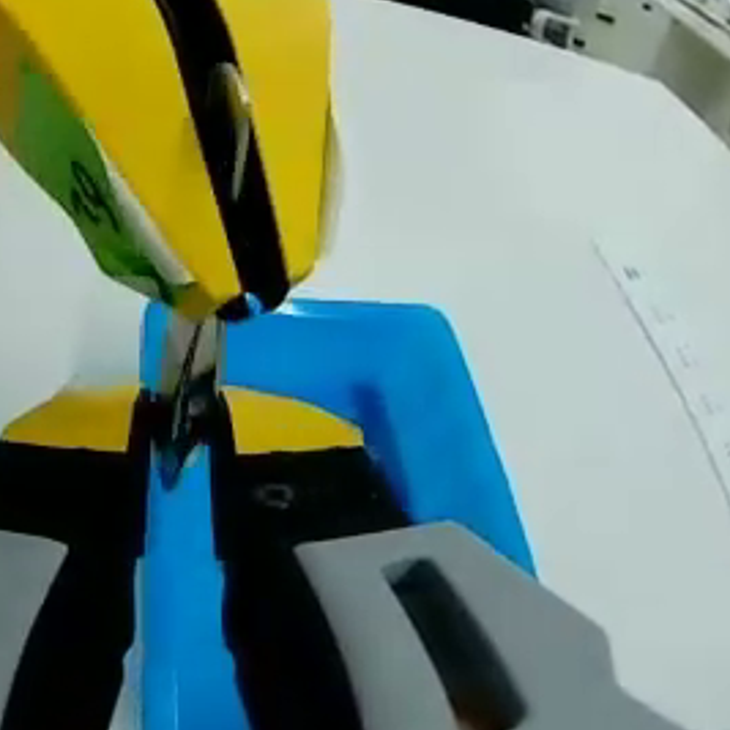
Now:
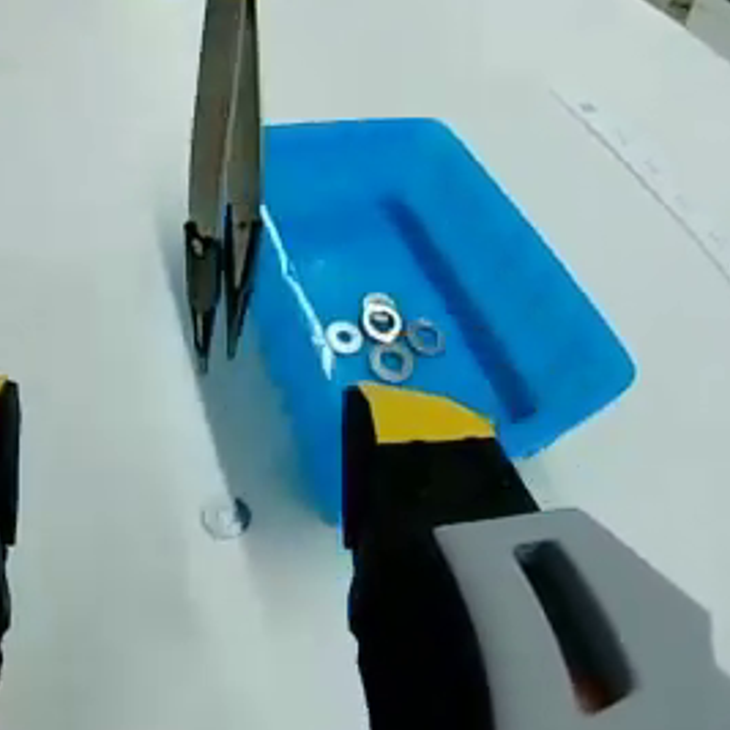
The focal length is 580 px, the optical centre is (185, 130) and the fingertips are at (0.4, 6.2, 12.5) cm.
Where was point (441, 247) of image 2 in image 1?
[402, 457]
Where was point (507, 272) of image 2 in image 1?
[465, 513]
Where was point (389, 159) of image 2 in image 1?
[375, 348]
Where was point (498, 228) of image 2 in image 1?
[472, 469]
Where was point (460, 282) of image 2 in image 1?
[414, 509]
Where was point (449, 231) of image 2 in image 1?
[417, 446]
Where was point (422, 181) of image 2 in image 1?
[404, 379]
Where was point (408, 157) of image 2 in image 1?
[397, 351]
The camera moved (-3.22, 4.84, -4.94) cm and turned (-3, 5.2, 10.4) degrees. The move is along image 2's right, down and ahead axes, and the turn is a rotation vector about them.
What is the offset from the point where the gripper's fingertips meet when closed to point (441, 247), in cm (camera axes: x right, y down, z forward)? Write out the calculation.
In image 1: (402, 457)
Lens distortion: too large to triangulate
Depth ≈ 25.7 cm
Right of the camera ≈ 12.4 cm
Down from the camera ≈ 5.7 cm
From the fingertips = (right, down, depth) − fingertips = (12.4, 5.7, 25.7) − (0.4, 6.2, 12.5) = (12.0, -0.5, 13.2) cm
If I closed now, would that point be between the fingertips? no
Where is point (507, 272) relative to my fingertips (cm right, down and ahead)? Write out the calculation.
In image 1: (465, 513)
Lens distortion: too large to triangulate
Depth ≈ 21.6 cm
Right of the camera ≈ 13.8 cm
Down from the camera ≈ 6.1 cm
From the fingertips = (right, down, depth) − fingertips = (13.8, 6.1, 21.6) − (0.4, 6.2, 12.5) = (13.4, -0.1, 9.1) cm
If I closed now, would that point be between the fingertips? no
